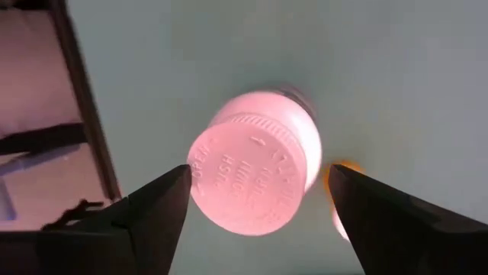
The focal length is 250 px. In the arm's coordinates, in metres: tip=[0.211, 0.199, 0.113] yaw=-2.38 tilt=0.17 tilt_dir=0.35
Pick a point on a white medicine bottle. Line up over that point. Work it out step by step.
White medicine bottle: at (255, 179)
Spot straight below the gripper: (266, 179)
Error right in the image ≈ -0.004 m
Error up in the image ≈ 0.005 m
Image right, in the arm's axes = (cos(yaw), sin(yaw)) = (cos(-2.38), sin(-2.38)) = (-0.724, -0.690)
Image up, in the arm's axes = (-sin(yaw), cos(yaw)) = (0.690, -0.724)
Move = error right · image right + error up · image up = -0.004 · (-0.724, -0.690) + 0.005 · (0.690, -0.724) = (0.006, -0.001) m
Target = tip + move = (0.211, 0.199) + (0.006, -0.001) = (0.217, 0.198) m
Distance to move = √(0.006² + (-0.001)²) = 0.006 m
Lined up to begin with (within 0.02 m)? 0.006 < 0.02, so yes
